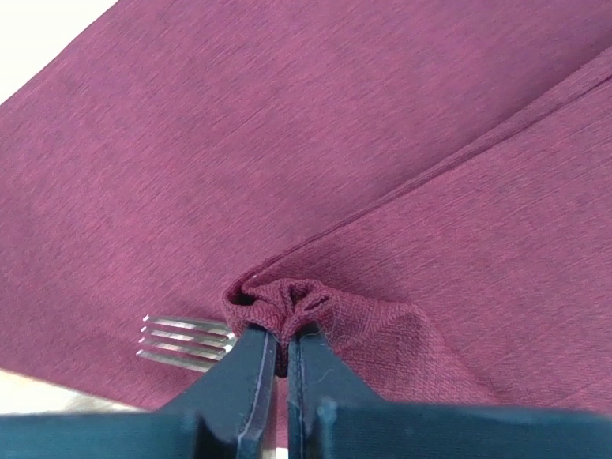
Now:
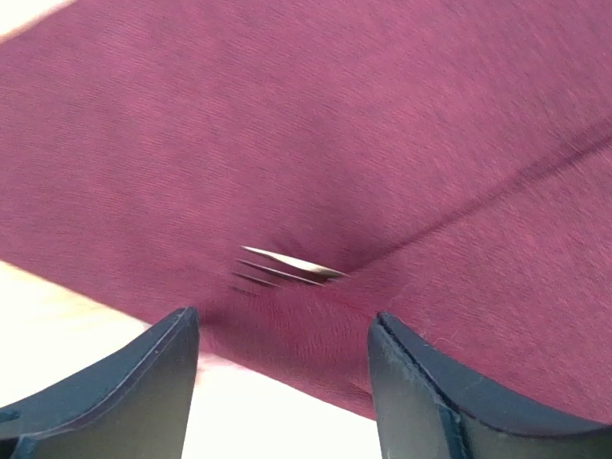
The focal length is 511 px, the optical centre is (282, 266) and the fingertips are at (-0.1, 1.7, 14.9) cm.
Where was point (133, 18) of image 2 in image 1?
[32, 136]
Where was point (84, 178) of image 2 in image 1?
[5, 273]
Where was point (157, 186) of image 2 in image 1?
[67, 271]
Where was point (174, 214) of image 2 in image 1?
[83, 293]
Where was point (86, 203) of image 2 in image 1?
[9, 294]
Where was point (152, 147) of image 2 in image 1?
[60, 239]
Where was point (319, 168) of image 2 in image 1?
[194, 237]
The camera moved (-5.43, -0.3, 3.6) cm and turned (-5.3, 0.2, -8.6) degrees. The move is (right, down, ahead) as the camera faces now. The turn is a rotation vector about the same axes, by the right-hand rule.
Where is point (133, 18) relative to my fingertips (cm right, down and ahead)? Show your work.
In image 1: (32, 136)
Lens distortion: small
Corrected for the turn = (32, 136) rotated by (5.3, -0.2, 8.6) degrees = (48, 46)
Shift in x = 48 - 133 = -85 px
Pixels from centre = 48 - 282 = -234 px
Depth = (focal length * move right - pixels from centre * move ahead) / shift = (511 * (-5.43) - (-234) * 3.6) / (-85) = (-2774.73 - (-842.4)) / (-85) = -1932.33 / (-85) = 22.7 cm
Right of the camera = (x - centre x) * depth / focal length = (133 - 282) * 22.7 / 511 = -6.6 cm
Down from the camera = (y - centre y) * depth / focal length = (18 - 266) * 22.7 / 511 = -11.0 cm
Offset = (right, down, depth) - fingertips = (-6.6, -11.0, 22.7) - (-0.1, 1.7, 14.9) = (-6.5, -12.7, 7.8) cm
Between the fingers? no
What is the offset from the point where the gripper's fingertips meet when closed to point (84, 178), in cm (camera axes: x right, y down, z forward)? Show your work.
In image 1: (5, 273)
Lens distortion: small
Corrected for the turn = (5, 273) rotated by (5.3, -0.2, 8.6) degrees = (6, 184)
Shift in x = 6 - 84 = -78 px
Pixels from centre = 6 - 282 = -276 px
Depth = (focal length * move right - pixels from centre * move ahead) / shift = (511 * (-5.43) - (-276) * 3.6) / (-78) = (-2774.73 - (-993.6)) / (-78) = -1781.13 / (-78) = 22.8 cm
Right of the camera = (x - centre x) * depth / focal length = (84 - 282) * 22.8 / 511 = -8.8 cm
Down from the camera = (y - centre y) * depth / focal length = (178 - 266) * 22.8 / 511 = -3.9 cm
Offset = (right, down, depth) - fingertips = (-8.8, -3.9, 22.8) - (-0.1, 1.7, 14.9) = (-8.7, -5.6, 7.9) cm
Between the fingers? no
